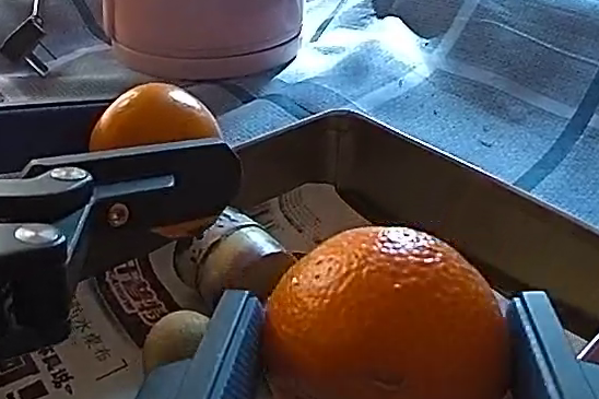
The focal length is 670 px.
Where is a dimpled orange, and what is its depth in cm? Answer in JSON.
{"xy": [386, 350], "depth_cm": 10.0}
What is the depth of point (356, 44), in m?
0.452
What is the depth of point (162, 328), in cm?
19.1
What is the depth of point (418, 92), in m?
0.402
